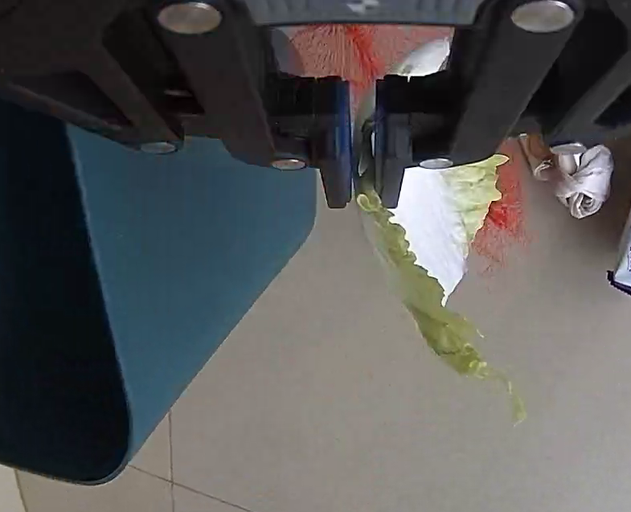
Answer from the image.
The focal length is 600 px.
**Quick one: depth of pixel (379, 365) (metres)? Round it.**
0.54

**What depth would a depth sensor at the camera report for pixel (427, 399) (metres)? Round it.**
0.54

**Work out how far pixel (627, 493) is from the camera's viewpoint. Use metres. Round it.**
0.50

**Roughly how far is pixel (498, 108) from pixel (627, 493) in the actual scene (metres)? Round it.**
0.56

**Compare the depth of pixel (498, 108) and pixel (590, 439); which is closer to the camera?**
pixel (498, 108)

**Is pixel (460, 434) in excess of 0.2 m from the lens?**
yep

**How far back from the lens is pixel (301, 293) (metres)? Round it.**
0.54

